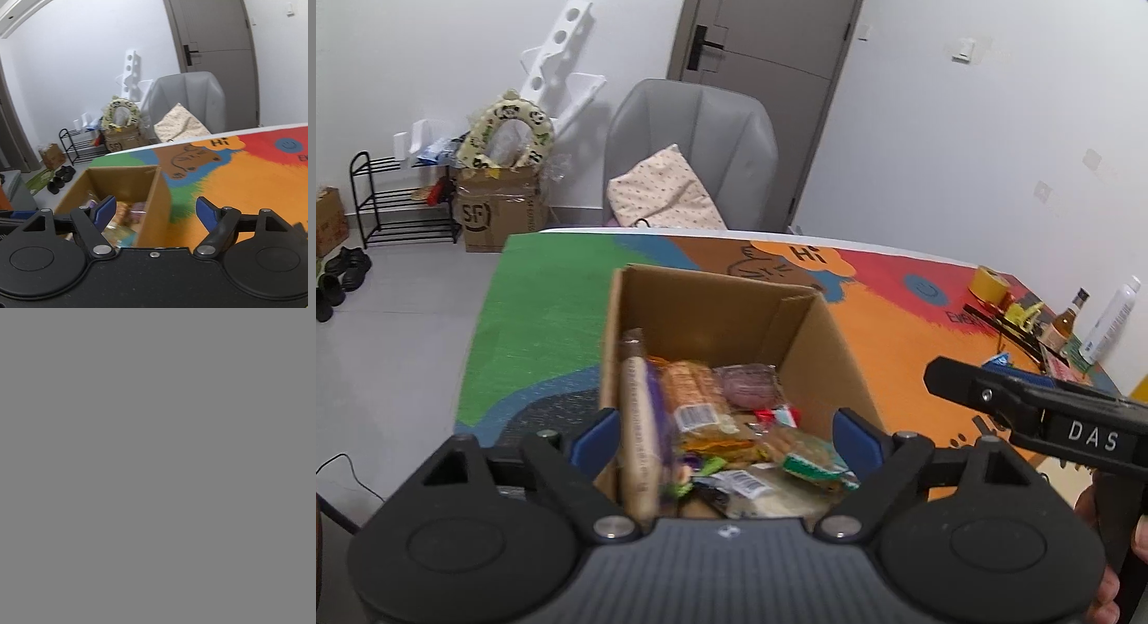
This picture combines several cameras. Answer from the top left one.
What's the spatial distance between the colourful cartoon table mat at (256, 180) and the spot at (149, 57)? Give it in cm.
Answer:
I'd say 177.0 centimetres.
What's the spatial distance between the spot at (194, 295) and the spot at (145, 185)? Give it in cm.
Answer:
I'd say 28.6 centimetres.
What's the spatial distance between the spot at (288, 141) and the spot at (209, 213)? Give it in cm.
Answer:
I'd say 50.6 centimetres.
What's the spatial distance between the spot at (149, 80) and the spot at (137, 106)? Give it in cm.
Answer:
I'd say 31.2 centimetres.
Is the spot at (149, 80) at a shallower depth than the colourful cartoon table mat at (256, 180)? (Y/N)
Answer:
N
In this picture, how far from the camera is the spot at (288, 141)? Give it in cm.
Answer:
Roughly 43.0 centimetres from the viewpoint.
